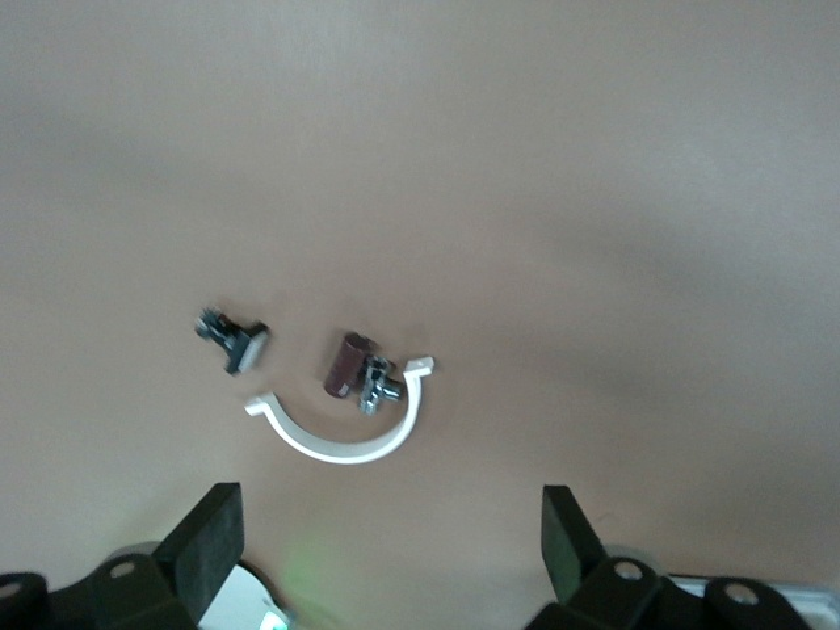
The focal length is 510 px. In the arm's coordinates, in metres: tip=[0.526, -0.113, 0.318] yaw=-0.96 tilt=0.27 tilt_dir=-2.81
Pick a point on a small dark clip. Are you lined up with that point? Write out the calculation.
Small dark clip: pixel (232, 340)
Where the gripper would land: (439, 266)
Error right in the image ≈ -0.199 m
Error up in the image ≈ -0.068 m
Image right, in the arm's axes = (cos(yaw), sin(yaw)) = (cos(-0.96), sin(-0.96)) = (0.574, -0.819)
Image up, in the arm's axes = (-sin(yaw), cos(yaw)) = (0.819, 0.574)
Move = error right × image right + error up × image up = -0.199 × (0.574, -0.819) + (-0.068) × (0.819, 0.574) = (-0.170, 0.124) m
Goal = tip + move = (0.526, -0.113) + (-0.170, 0.124) = (0.356, 0.011) m
Length of the move = √((-0.170)² + 0.124²) = 0.210 m
Lined up (within 0.02 m)? 0.210 ≥ 0.02, so no
